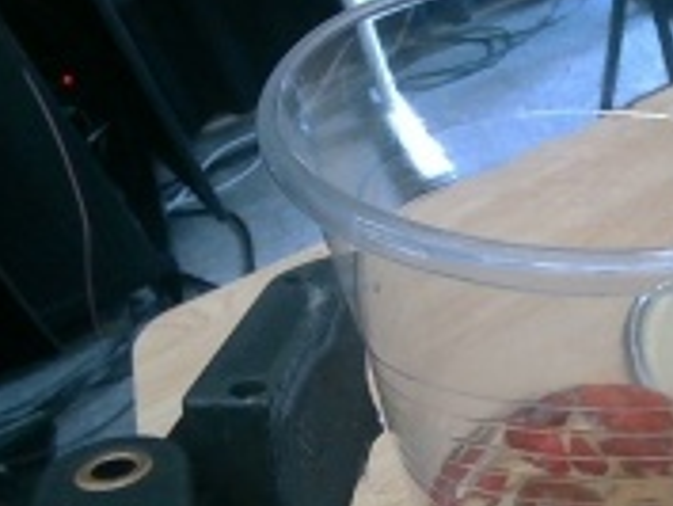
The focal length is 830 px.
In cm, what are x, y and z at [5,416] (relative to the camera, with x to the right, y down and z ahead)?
(-56.3, 28.8, 155.3)

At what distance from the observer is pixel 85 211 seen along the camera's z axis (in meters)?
1.37

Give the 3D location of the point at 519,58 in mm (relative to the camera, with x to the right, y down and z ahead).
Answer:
(26, -27, 115)

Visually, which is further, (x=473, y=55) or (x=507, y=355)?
(x=473, y=55)

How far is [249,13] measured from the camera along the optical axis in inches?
81.48

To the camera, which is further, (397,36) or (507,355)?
(397,36)

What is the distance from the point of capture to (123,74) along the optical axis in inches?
55.18

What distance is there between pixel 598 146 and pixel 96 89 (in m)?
1.75

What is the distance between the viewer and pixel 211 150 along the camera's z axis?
2.08 meters

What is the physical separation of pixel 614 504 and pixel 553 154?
6.3 cm

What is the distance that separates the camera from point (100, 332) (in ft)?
4.89

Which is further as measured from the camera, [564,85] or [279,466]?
[564,85]

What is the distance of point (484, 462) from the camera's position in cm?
8.1

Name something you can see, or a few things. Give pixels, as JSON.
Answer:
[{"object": "clear plastic cup", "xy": [602, 310]}]

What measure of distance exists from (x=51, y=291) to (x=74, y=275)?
0.04 meters

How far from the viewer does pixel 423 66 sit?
107mm

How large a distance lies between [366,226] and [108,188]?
138.2 centimetres

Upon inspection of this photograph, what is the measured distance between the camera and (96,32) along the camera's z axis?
4.535 feet
